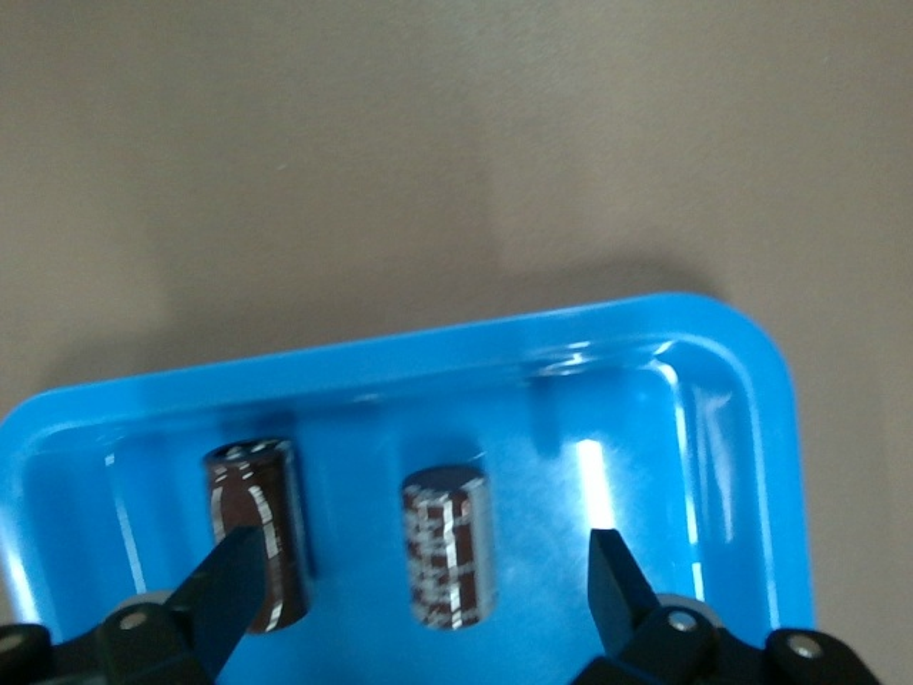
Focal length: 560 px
> Jaw opening for the brown cylindrical capacitor at (445, 498)?
1.1 inches
> What's the real length of the brown cylindrical capacitor at (445, 498), longest dimension?
2.1 inches
